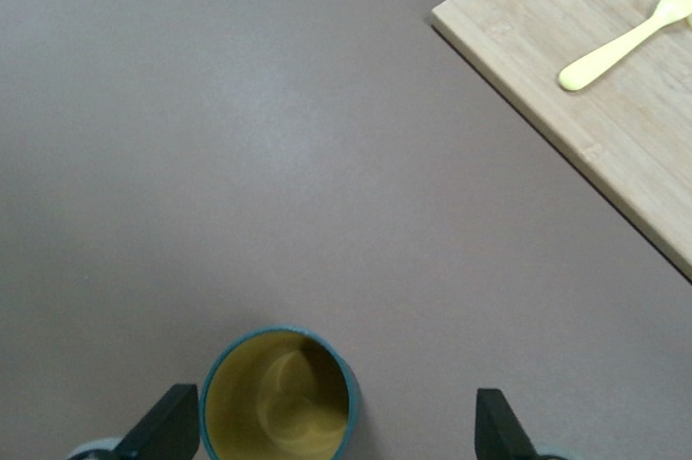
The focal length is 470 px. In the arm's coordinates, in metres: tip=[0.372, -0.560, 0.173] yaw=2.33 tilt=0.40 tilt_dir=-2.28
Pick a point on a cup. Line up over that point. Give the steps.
Cup: at (278, 409)
Where the gripper would land: (366, 400)
Gap right in the image: about -0.063 m
Gap up in the image: about -0.005 m
Image right, in the arm's axes = (cos(yaw), sin(yaw)) = (cos(2.33), sin(2.33)) = (-0.688, 0.725)
Image up, in the arm's axes = (-sin(yaw), cos(yaw)) = (-0.725, -0.688)
Move = gap right * image right + gap up * image up = -0.063 * (-0.688, 0.725) + (-0.005) * (-0.725, -0.688) = (0.047, -0.042) m
Target = tip + move = (0.372, -0.560) + (0.047, -0.042) = (0.419, -0.602) m
Length of the move = sqrt(0.047^2 + (-0.042)^2) = 0.063 m
Lined up to begin with (within 0.02 m)? 0.063 >= 0.02, so no
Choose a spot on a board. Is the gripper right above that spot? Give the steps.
Board: at (658, 144)
Where the gripper would land: (366, 400)
Gap right in the image: about 0.231 m
Gap up in the image: about 0.185 m
Image right, in the arm's axes = (cos(yaw), sin(yaw)) = (cos(2.33), sin(2.33)) = (-0.688, 0.725)
Image up, in the arm's axes = (-sin(yaw), cos(yaw)) = (-0.725, -0.688)
Move = gap right * image right + gap up * image up = 0.231 * (-0.688, 0.725) + 0.185 * (-0.725, -0.688) = (-0.293, 0.040) m
Target = tip + move = (0.372, -0.560) + (-0.293, 0.040) = (0.079, -0.520) m
Length of the move = sqrt((-0.293)^2 + 0.040^2) = 0.296 m
Lined up (within 0.02 m)? 0.296 >= 0.02, so no
